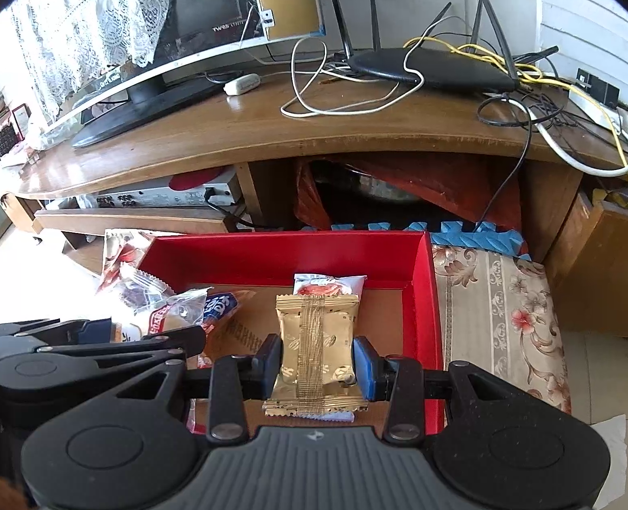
closer: the gold snack packet at (317, 347) or the floral cushion at (502, 315) = The gold snack packet.
pixel (417, 308) distance to camera = 24.9 cm.
camera depth of pixel (285, 215) = 40.2 cm.
lens-to-pixel (193, 58) distance = 40.2 cm.
pixel (320, 49)/pixel (466, 174) farther from lens = Pixel (320, 49).
Distance (the gold snack packet at (317, 347), the floral cushion at (502, 315)) = 20.6 cm.
distance camera to pixel (174, 383) = 7.0 cm.
pixel (127, 147) distance from lens = 37.6 cm.
